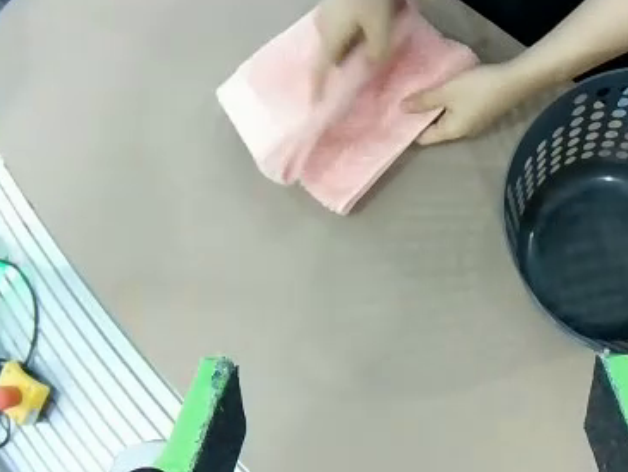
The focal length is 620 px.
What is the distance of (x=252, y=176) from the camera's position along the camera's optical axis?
768mm

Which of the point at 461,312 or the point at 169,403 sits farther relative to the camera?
the point at 169,403

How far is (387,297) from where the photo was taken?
0.694 metres

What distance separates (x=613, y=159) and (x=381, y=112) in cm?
27.0

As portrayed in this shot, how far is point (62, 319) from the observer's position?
96.4cm

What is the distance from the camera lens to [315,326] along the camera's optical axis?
708 mm

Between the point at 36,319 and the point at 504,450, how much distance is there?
0.762 metres

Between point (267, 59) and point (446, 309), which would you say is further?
point (267, 59)

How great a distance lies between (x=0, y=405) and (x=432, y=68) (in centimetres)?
77.9

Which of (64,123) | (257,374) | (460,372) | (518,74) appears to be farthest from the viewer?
(64,123)

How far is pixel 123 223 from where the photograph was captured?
804 mm

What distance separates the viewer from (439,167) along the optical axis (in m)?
0.710

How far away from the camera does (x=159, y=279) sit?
772 mm

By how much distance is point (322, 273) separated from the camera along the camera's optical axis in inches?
28.32

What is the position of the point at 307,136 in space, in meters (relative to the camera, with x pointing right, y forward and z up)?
(-0.009, 0.690, 0.110)

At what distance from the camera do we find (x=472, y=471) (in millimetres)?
630

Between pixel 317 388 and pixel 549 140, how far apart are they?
36.9 centimetres

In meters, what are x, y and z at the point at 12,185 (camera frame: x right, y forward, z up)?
(-0.554, 1.050, 0.086)

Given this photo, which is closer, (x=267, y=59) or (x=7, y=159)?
(x=267, y=59)

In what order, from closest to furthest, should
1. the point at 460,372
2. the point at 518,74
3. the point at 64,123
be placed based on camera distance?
the point at 518,74 < the point at 460,372 < the point at 64,123

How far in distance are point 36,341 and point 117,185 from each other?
351 millimetres

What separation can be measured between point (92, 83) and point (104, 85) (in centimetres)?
2.4

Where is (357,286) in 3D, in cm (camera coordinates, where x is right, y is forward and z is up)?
(4.8, 70.6, -5.8)
